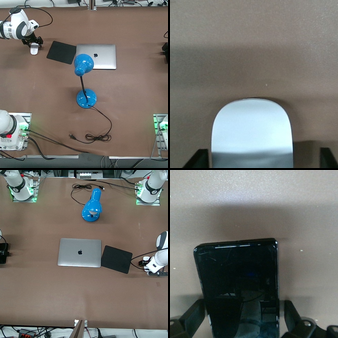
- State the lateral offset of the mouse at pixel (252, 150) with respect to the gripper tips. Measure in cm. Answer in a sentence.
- My estimate is 0.7 cm to the left.
